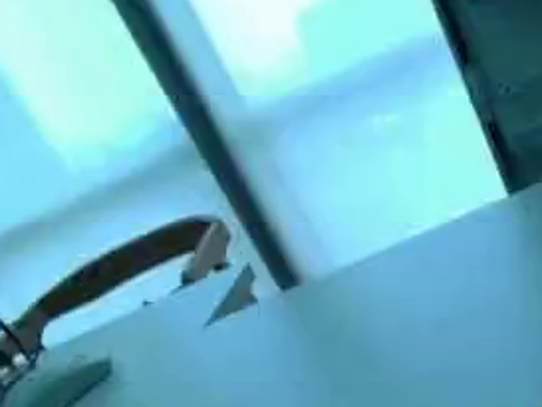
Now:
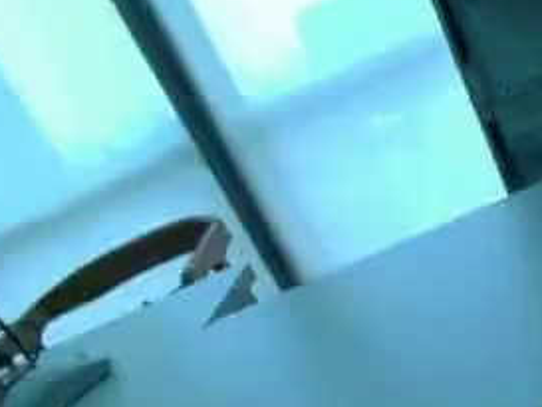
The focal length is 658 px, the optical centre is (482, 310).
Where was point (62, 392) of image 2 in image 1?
on the gripper
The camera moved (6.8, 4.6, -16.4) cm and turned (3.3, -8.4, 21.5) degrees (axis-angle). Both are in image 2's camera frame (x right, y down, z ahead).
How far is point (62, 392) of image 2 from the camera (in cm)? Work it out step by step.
Match in image 1: it moves with the camera, so can't triangulate
Depth: about 63.0 cm
